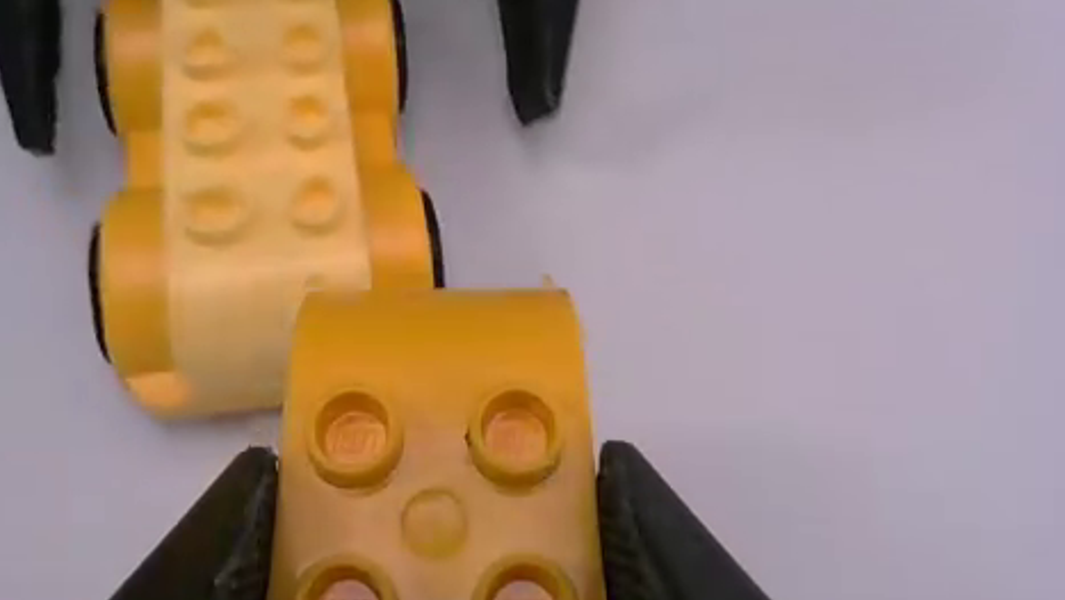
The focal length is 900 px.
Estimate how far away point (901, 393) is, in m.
0.184
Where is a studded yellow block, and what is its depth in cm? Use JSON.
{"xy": [247, 55], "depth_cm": 16.0}
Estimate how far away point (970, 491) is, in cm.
17.5
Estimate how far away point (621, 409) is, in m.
0.176
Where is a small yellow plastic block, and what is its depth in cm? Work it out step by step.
Pixel: (436, 557)
Endpoints: (279, 498), (594, 498)
Size in pixels = 594 - 279 = 315 px
Physical size: about 3.2 cm
Depth = focal length * physical size / size in pixels = 900 * 3.2 / 315 = 9.1 cm
